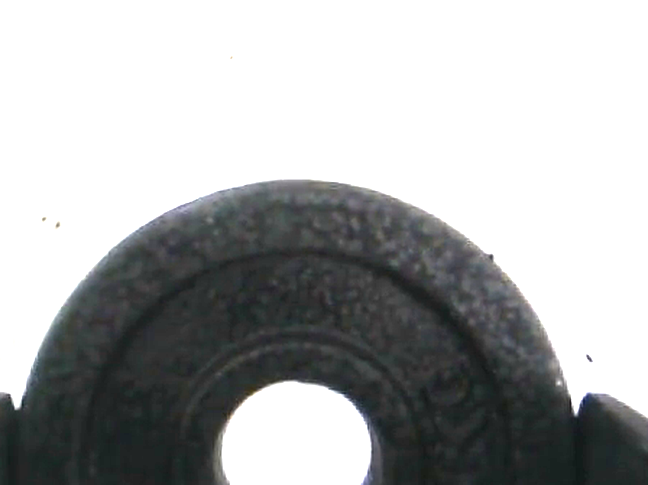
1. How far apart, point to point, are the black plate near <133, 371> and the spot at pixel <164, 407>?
0.7 cm.
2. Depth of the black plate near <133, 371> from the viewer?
10.2 cm.
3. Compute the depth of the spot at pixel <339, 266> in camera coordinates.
10.5 cm.
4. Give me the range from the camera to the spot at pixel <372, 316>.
10.6 cm.
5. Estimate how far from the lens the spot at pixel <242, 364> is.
10.4 cm.
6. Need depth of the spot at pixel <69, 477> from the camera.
10.0 cm.
